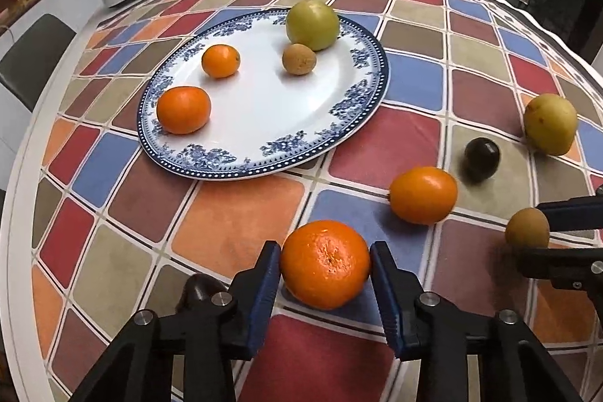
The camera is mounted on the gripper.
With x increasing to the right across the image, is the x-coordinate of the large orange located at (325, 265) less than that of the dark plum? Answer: Yes.
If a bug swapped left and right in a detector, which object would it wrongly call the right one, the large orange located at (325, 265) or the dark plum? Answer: The large orange.
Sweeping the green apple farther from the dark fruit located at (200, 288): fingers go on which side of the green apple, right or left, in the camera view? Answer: Left.
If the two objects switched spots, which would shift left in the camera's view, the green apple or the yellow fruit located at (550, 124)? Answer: The yellow fruit.
